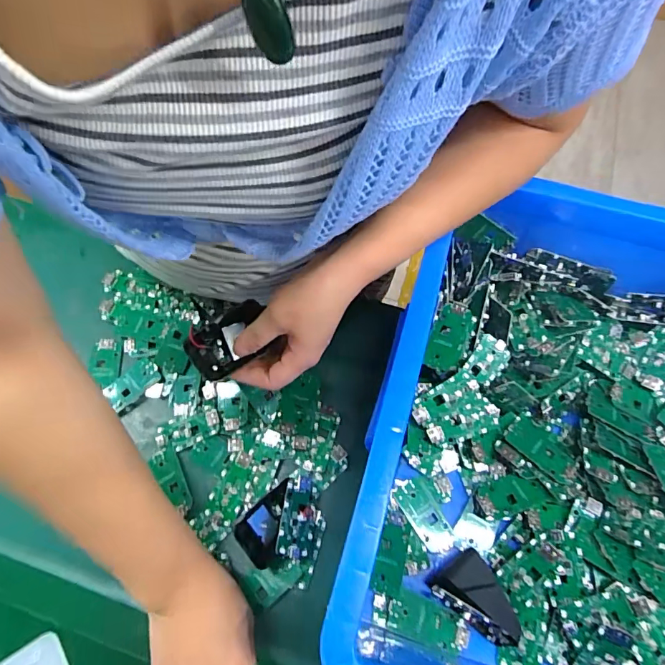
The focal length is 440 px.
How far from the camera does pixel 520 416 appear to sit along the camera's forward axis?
1.389 feet

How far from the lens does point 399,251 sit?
1.056 ft

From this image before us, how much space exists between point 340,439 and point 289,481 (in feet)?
0.228

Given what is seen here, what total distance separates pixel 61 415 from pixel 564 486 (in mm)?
388

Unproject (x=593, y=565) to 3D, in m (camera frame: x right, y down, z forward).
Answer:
(0.211, 0.188, 0.354)

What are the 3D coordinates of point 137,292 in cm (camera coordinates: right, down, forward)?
(-22.2, -4.6, 49.8)

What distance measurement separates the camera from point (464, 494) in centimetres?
40.2

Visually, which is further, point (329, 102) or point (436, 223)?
point (436, 223)

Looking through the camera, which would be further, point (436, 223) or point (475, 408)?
point (475, 408)

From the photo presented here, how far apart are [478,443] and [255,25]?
36.2cm

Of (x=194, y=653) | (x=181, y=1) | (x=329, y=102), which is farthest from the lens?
(x=194, y=653)

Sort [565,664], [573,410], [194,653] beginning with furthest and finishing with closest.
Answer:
1. [573,410]
2. [565,664]
3. [194,653]

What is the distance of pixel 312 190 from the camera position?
9.48 inches

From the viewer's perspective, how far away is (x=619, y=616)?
13.32 inches

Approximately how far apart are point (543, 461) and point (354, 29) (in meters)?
0.369

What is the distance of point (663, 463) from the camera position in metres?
0.395

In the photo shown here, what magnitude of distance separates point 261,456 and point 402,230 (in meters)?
0.246

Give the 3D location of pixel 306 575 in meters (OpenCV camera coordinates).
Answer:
(-0.023, 0.209, 0.378)

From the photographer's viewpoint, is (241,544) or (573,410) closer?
(241,544)

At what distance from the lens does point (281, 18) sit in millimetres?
145

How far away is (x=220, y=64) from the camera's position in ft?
0.565

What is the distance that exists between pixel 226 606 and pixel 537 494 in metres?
0.273

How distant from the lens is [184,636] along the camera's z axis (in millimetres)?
296
